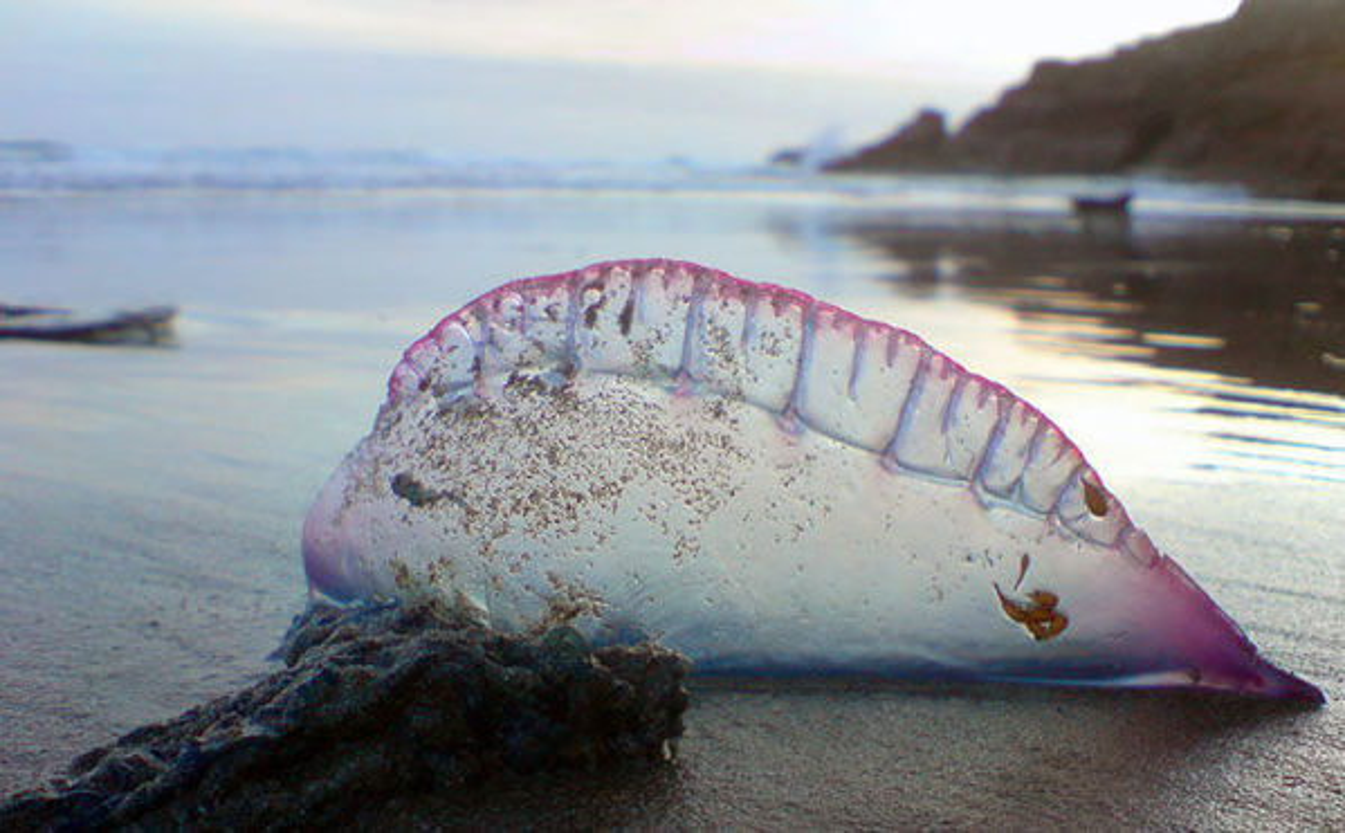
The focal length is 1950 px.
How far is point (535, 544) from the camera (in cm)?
31.8
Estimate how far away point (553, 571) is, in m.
0.318
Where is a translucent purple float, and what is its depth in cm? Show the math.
Pixel: (753, 495)
Edges: (376, 423), (1319, 692)
Span in the image = sqrt((1319 - 376)**2 + (692 - 423)**2) = 981 px
Actual span ~ 16.0 cm
Depth = focal length * actual span / span in the image = 1950 * 16.0 / 981 = 31.8 cm
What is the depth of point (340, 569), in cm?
32.8
